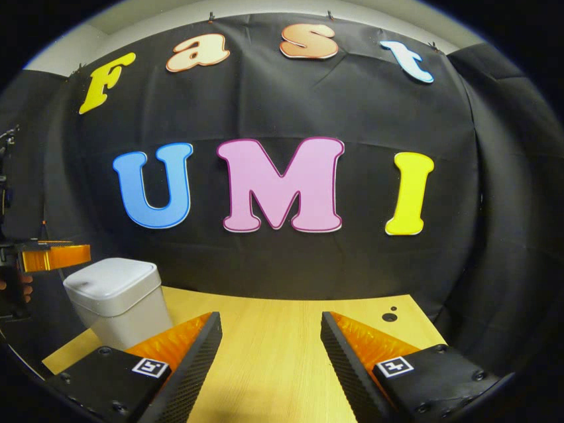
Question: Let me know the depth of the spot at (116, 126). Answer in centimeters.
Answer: Approximately 55 cm.

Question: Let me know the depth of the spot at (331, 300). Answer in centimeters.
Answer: Approximately 69 cm.

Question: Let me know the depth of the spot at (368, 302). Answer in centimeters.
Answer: Approximately 67 cm.

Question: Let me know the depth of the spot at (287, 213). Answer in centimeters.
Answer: Approximately 61 cm.

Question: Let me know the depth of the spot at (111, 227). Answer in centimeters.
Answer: Approximately 63 cm.

